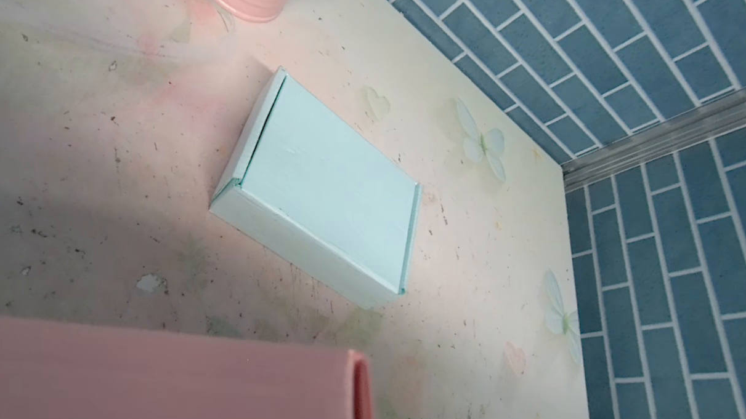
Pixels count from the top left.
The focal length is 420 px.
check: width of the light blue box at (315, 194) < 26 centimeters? yes
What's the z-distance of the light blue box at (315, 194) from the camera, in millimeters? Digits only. 293
